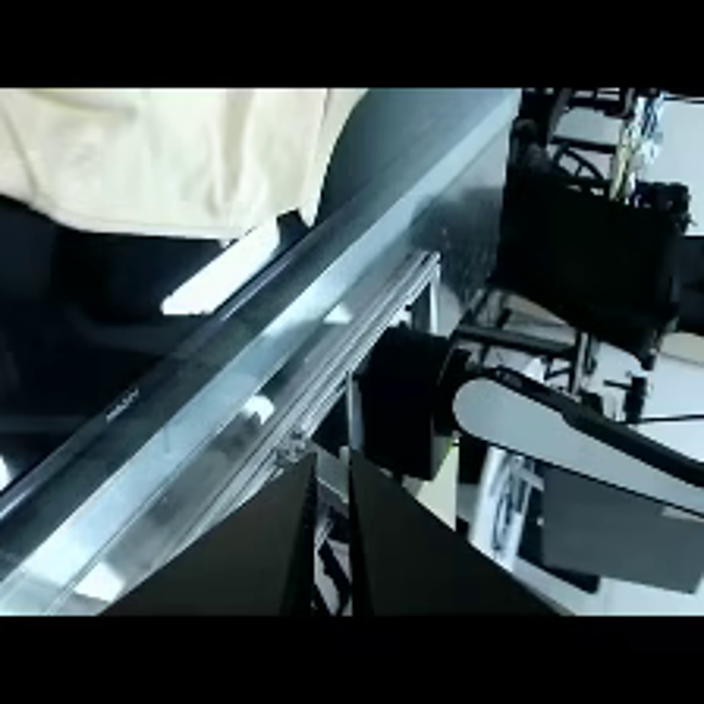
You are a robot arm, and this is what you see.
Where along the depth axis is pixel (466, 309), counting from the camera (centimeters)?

108.9 centimeters.

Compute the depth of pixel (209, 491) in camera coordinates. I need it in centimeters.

52.6 centimeters.

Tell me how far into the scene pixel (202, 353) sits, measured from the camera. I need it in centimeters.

49.3 centimeters.

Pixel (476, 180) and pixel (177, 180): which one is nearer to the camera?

Pixel (177, 180).

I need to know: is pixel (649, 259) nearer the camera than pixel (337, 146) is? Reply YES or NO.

NO.

